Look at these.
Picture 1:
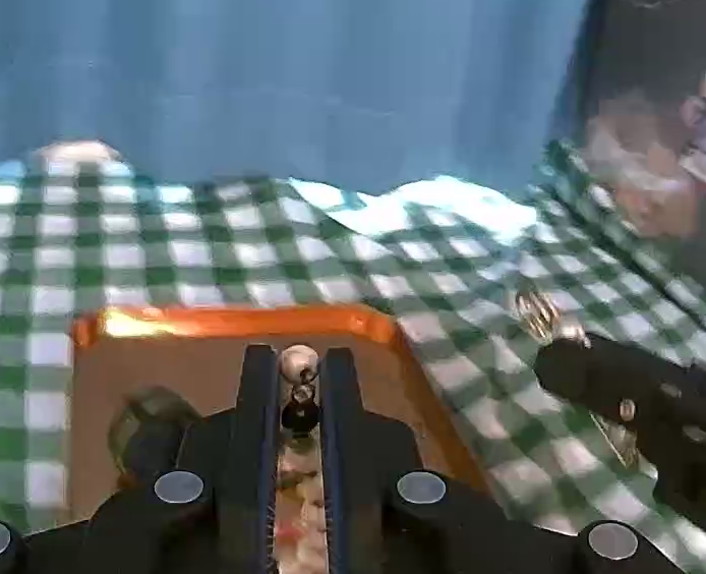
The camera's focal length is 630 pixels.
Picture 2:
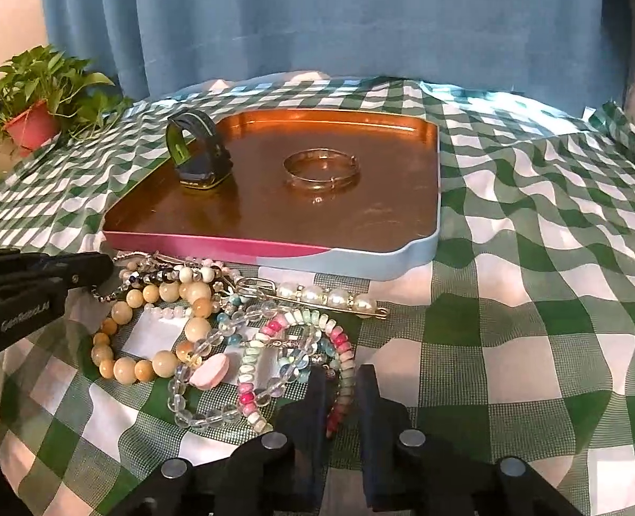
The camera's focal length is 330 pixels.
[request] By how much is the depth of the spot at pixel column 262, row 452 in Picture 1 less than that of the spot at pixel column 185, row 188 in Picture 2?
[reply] 186 millimetres
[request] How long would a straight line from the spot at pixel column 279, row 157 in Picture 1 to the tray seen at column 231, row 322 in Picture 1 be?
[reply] approx. 218 millimetres
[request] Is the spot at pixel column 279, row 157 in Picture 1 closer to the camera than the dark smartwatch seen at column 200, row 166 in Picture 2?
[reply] no
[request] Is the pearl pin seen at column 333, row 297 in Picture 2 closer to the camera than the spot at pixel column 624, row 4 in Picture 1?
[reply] yes
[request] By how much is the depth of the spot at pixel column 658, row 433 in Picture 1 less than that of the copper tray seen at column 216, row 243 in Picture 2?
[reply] 28 millimetres
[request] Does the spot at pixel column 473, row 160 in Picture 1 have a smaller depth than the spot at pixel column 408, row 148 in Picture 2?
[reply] no
